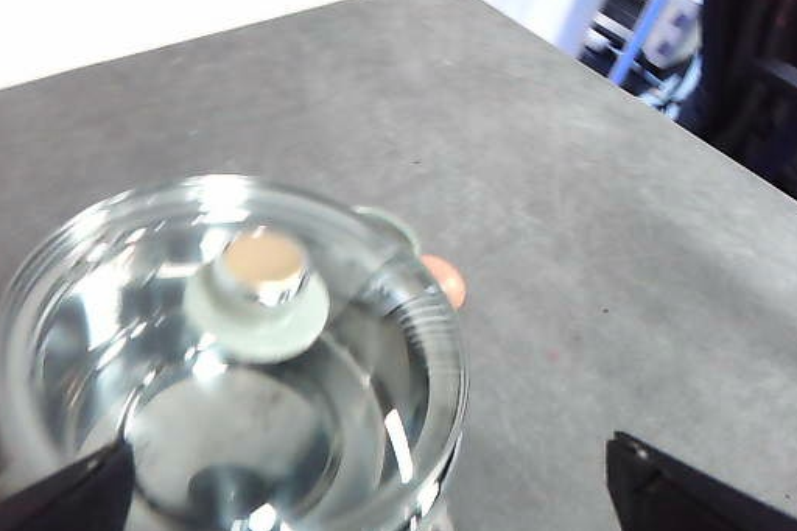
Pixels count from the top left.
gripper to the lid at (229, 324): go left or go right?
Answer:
left
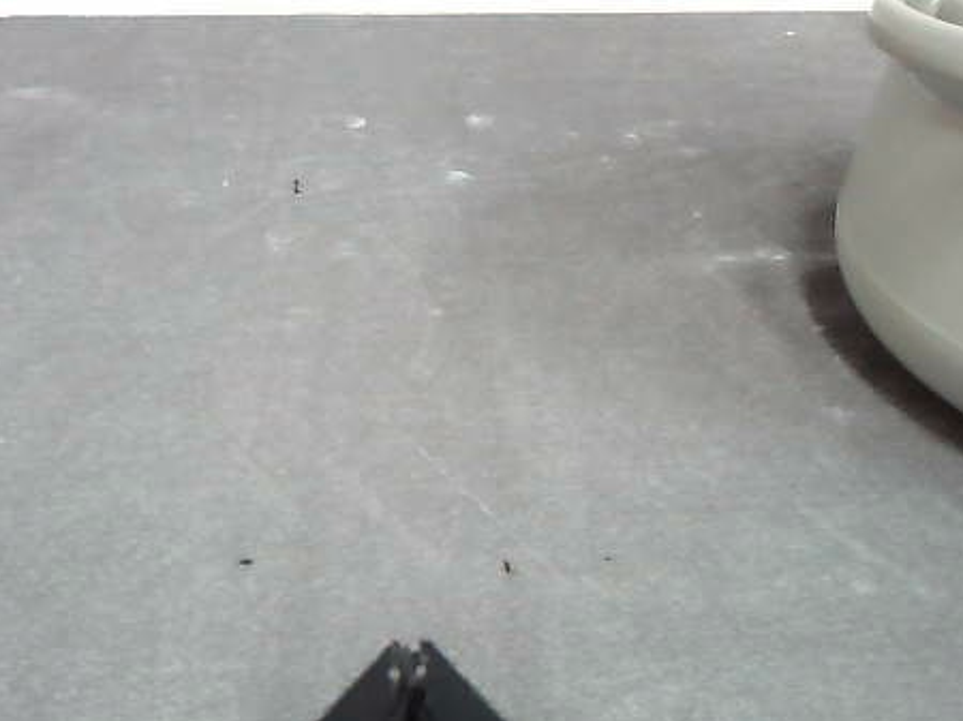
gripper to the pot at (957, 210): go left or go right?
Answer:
right
